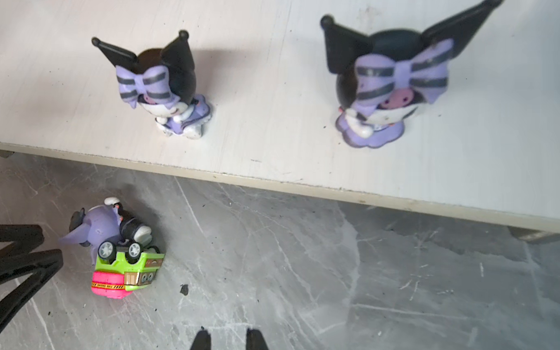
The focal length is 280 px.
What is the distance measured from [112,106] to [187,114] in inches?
2.91

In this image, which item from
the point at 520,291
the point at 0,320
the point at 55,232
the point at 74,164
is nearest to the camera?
the point at 0,320

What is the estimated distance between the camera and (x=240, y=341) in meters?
0.186

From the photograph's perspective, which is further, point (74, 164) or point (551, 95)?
point (74, 164)

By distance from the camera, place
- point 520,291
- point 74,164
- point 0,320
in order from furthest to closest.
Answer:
point 74,164 > point 520,291 > point 0,320

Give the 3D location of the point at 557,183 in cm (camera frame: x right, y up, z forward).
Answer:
(11.6, -0.4, 14.5)

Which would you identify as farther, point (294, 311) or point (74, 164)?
point (74, 164)

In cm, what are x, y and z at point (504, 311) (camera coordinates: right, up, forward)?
(12.7, -7.5, 18.7)

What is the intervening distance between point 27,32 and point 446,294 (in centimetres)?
38.8

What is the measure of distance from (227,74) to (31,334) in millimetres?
253

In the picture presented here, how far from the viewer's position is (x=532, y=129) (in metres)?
0.154

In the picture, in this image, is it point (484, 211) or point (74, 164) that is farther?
point (74, 164)

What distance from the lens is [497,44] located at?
0.172m

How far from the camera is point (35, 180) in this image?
24.3cm

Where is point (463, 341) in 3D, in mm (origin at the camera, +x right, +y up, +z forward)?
(104, -91, 182)

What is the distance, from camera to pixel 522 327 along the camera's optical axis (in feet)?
0.604

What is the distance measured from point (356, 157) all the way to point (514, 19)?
0.108 metres

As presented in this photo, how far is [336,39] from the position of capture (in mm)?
109

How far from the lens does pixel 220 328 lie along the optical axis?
189 mm

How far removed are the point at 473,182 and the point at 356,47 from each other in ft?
0.277

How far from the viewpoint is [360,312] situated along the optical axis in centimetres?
19.0

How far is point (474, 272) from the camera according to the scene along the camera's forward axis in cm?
19.5

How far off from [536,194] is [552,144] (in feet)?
0.080
